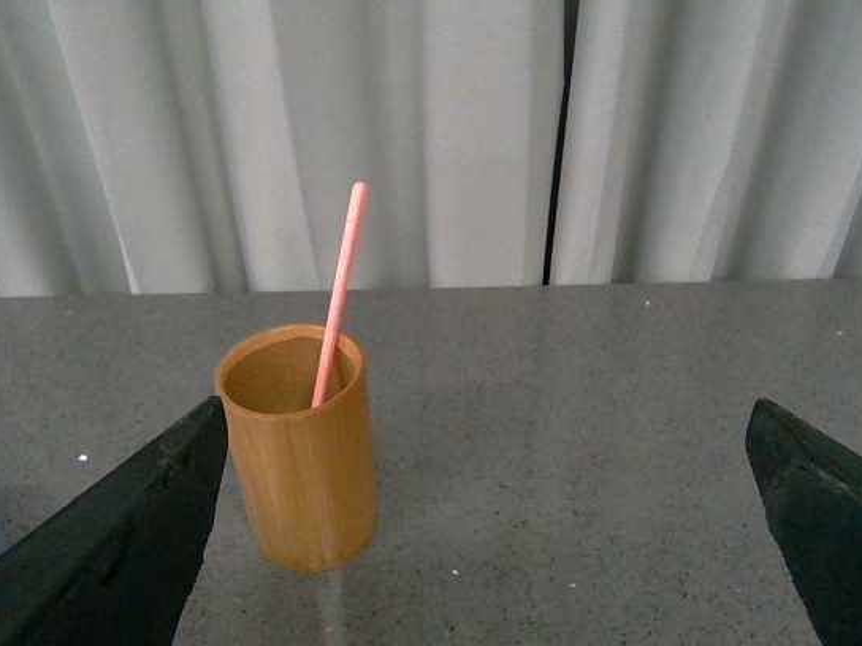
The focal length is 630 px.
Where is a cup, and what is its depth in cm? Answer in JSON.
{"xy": [301, 456], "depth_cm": 32.1}
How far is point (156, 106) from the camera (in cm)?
56.2
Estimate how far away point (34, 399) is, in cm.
51.6
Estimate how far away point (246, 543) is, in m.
0.39
